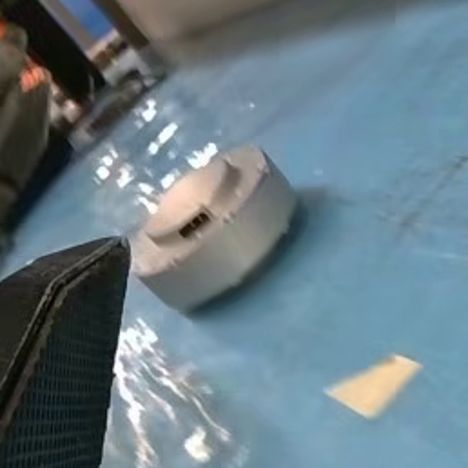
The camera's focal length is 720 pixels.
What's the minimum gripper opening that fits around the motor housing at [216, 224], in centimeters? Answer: 9
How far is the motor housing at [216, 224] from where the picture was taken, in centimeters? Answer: 37
